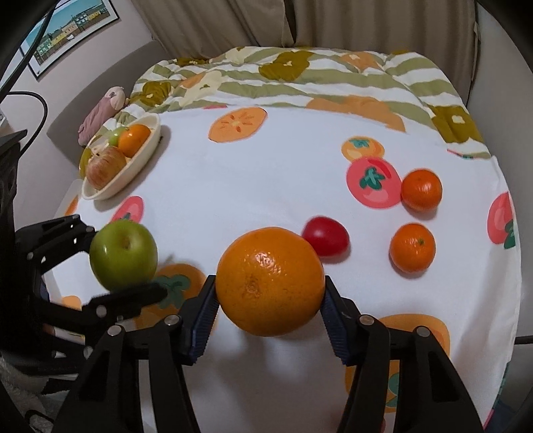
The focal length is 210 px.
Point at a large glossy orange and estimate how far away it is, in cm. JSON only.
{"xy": [269, 281], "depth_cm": 8.6}
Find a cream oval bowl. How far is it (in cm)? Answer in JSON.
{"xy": [146, 152], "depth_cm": 24.7}
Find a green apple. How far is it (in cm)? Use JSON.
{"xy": [124, 254], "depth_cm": 10.4}
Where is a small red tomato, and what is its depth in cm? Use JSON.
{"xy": [326, 235], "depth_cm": 13.4}
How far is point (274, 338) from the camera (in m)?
0.132
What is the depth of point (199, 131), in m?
0.271
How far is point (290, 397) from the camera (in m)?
0.107
